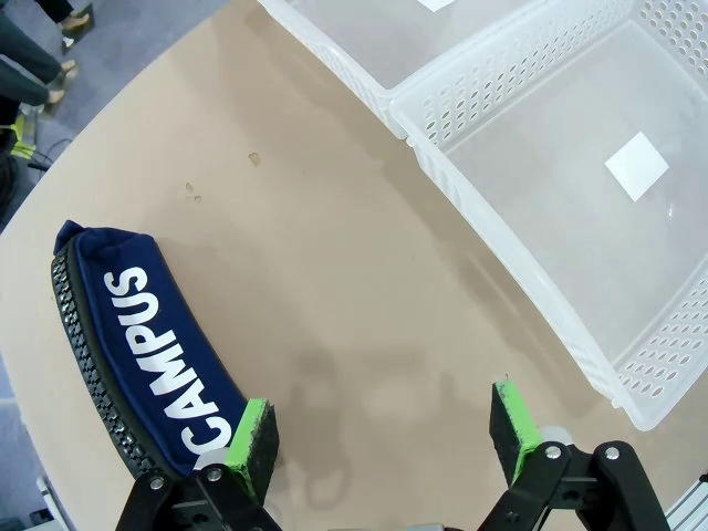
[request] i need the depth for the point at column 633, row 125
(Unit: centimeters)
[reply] About 23.6 centimeters.
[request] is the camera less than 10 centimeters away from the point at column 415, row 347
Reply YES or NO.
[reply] NO.
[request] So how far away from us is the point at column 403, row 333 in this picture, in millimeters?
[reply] About 248 millimeters.
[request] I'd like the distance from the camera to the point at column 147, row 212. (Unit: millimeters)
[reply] About 301 millimeters.
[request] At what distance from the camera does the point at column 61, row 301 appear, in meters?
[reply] About 0.198 meters.
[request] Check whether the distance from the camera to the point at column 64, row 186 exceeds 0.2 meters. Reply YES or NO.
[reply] YES.
